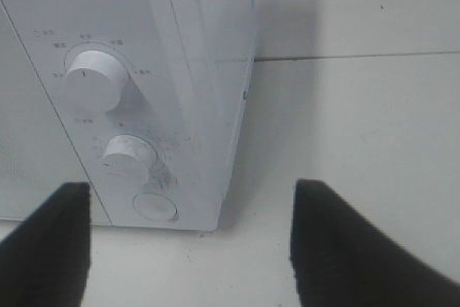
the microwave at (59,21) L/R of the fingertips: Left
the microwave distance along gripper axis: 0.196 metres
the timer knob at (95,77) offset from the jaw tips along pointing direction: 0.186 metres
